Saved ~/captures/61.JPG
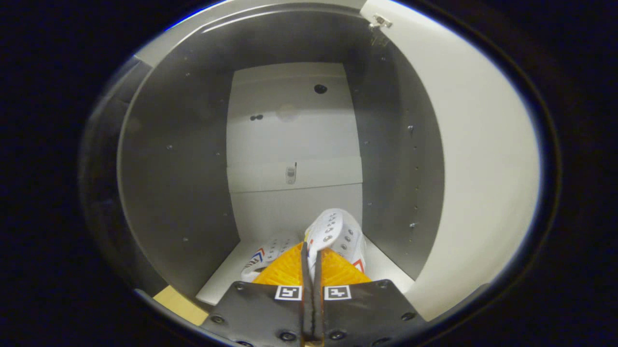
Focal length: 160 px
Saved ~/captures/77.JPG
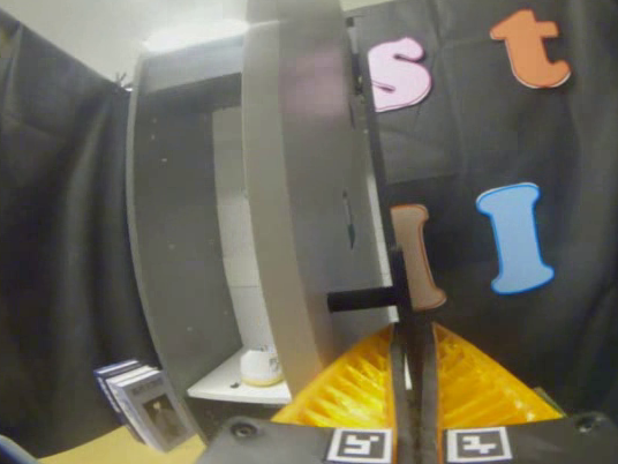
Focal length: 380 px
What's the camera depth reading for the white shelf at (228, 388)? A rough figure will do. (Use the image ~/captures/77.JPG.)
Roughly 22 in.
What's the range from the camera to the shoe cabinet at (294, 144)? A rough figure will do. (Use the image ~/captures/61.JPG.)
Roughly 15 in.
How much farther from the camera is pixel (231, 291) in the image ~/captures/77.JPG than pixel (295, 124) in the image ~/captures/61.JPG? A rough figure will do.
17 in.
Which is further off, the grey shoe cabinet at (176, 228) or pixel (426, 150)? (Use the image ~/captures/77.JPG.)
Pixel (426, 150).
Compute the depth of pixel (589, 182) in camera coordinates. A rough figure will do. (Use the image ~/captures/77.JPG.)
Roughly 28 in.
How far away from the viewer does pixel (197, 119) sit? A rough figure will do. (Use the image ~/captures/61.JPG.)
Roughly 9 in.
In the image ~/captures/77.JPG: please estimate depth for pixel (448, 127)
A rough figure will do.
Roughly 34 in.
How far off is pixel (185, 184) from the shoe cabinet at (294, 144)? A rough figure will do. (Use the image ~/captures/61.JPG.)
Roughly 10 in.
